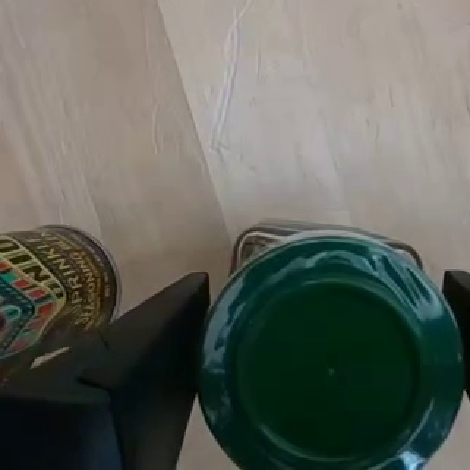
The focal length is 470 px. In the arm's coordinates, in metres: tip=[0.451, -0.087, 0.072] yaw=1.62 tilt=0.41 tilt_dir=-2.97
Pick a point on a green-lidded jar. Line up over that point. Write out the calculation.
Green-lidded jar: pixel (330, 384)
Going straight down, the gripper lands at: (328, 289)
Offset right in the picture: about -0.002 m
Offset up in the picture: about -0.011 m
Picture right, in the arm's axes = (cos(yaw), sin(yaw)) = (cos(1.62), sin(1.62)) = (-0.049, 0.999)
Picture up, in the arm's axes = (-sin(yaw), cos(yaw)) = (-0.999, -0.049)
Move = offset right * picture right + offset up * picture up = -0.002 * (-0.049, 0.999) + (-0.011) * (-0.999, -0.049) = (0.011, -0.001) m
New position = tip + move = (0.451, -0.087) + (0.011, -0.001) = (0.462, -0.088) m
Distance to move = sqrt(0.011^2 + (-0.001)^2) = 0.011 m
Lined up already (within 0.02 m)? 0.011 < 0.02, so yes
